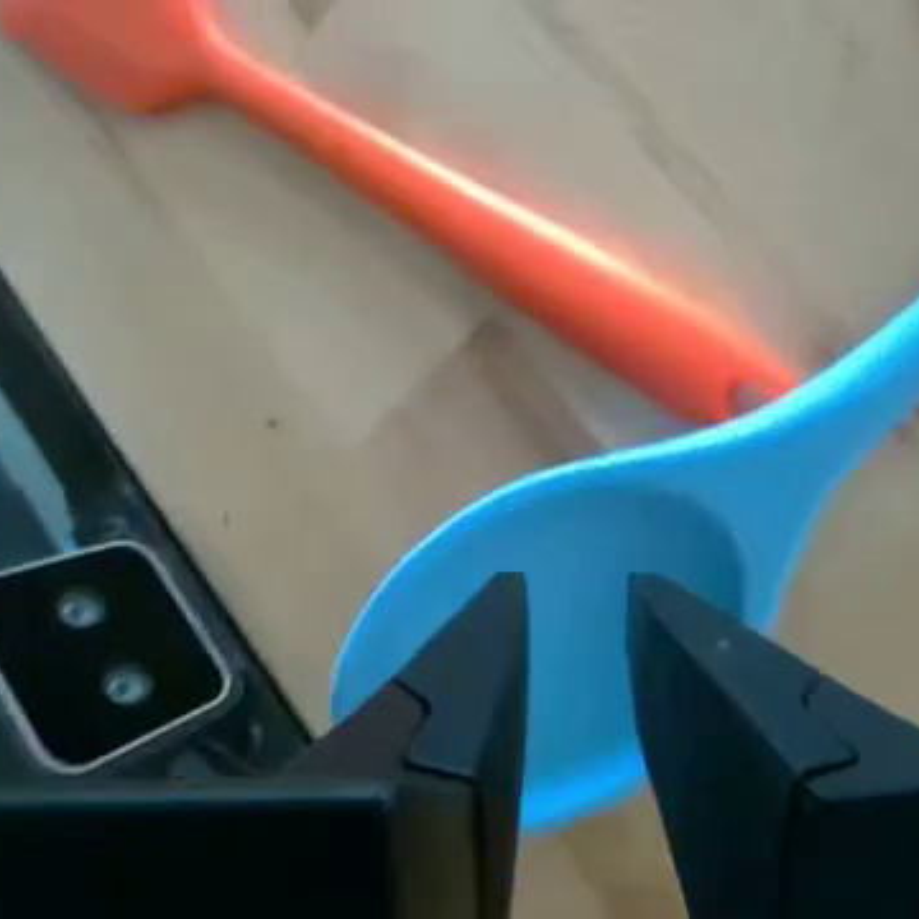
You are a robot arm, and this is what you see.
Input: I need the distance between the fingertips and the light blue utensil. No need to be exact.
Output: 1 inch.
Input: How far off is the orange spatula from the fingertips in each gripper direction? No need to be exact.
Output: Left 3 inches, up 3 inches, forward 4 inches.
